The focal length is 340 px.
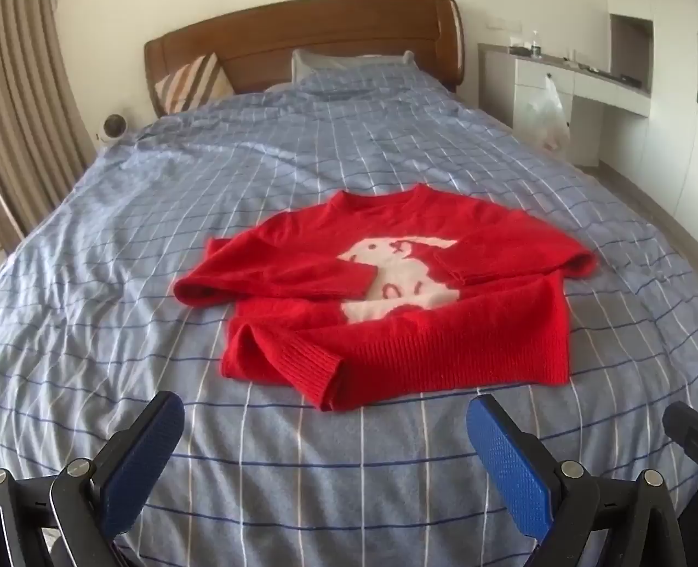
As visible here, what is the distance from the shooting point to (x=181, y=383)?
0.29 m

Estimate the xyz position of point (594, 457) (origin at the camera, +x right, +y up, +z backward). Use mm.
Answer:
(225, -150, -213)

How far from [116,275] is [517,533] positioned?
0.60 m

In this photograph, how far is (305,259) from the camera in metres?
0.41

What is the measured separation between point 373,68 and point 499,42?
984mm

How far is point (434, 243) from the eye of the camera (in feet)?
1.40

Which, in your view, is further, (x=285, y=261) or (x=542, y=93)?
(x=542, y=93)

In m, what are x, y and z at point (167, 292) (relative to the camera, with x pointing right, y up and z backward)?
(-0.234, -0.010, -0.393)

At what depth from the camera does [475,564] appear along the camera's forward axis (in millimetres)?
184

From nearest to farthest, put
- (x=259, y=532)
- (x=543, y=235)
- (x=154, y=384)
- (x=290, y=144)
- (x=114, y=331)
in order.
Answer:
(x=259, y=532) < (x=154, y=384) < (x=114, y=331) < (x=543, y=235) < (x=290, y=144)

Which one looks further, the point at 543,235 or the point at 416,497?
the point at 543,235

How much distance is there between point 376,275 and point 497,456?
30.2 centimetres

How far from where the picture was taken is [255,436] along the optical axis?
246 mm

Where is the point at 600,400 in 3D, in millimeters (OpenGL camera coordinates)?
(239, -105, -239)

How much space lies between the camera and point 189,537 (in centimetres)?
19.4

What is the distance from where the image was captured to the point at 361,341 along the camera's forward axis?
0.916 feet

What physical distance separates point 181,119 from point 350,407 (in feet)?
4.56

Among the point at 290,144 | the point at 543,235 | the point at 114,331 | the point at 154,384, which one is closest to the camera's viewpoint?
the point at 154,384

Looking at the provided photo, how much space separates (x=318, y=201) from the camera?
0.56 m

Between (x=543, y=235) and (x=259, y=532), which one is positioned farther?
(x=543, y=235)

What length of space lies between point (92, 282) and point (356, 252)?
41.9cm

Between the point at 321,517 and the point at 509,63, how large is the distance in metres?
1.99

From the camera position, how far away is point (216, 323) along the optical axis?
34.7 centimetres
